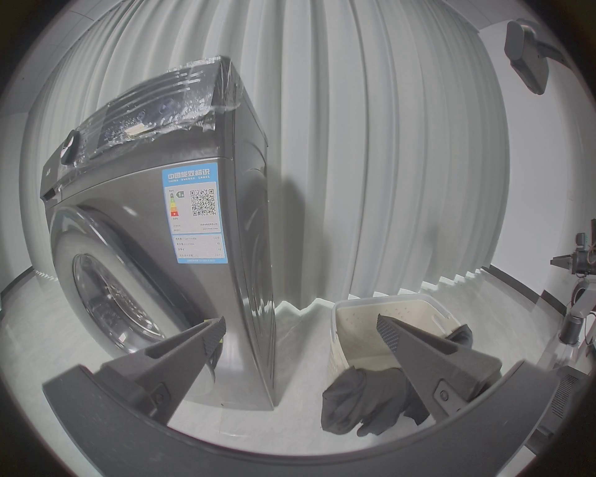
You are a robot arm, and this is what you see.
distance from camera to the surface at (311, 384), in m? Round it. 0.49 metres.
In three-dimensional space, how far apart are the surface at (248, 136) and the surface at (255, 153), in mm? 68 millimetres.
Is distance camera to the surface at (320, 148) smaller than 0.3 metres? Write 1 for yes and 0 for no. 0
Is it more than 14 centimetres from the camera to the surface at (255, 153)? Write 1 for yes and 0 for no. 1
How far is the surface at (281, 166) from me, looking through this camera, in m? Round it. 0.69 metres.
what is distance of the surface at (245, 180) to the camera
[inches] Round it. 9 inches.
